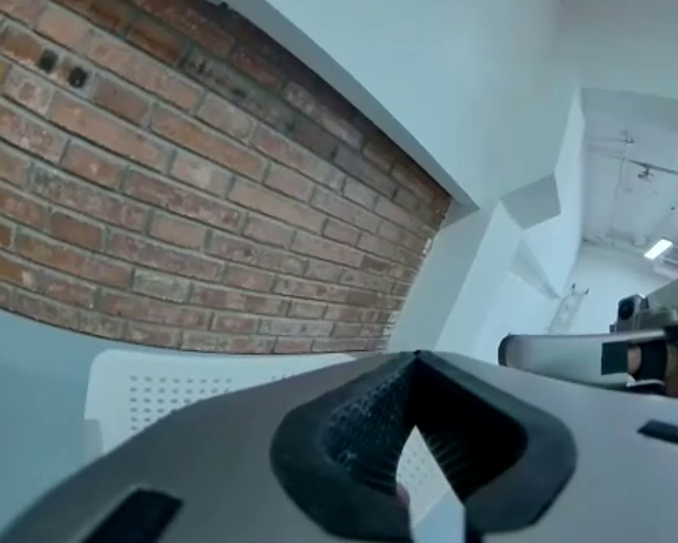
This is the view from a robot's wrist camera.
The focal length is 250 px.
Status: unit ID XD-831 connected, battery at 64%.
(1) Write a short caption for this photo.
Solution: Gripper view beside a brick wall
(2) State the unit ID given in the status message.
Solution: The unit ID is XD-831.
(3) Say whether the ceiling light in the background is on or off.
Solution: The ceiling light is on.
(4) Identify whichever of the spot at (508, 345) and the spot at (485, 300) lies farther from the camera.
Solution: the spot at (485, 300)
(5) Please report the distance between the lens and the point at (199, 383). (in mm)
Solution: about 299 mm
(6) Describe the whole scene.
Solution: A tilted, wide-angle view shows an indoor space with a red brick wall and white painted walls and ceiling. A grey and black gripper fills the bottom of the view, with a white perforated plastic object behind it. A lit ceiling light and some other equipment can be seen on the right.
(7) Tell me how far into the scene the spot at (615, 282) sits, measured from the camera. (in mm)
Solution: about 3495 mm
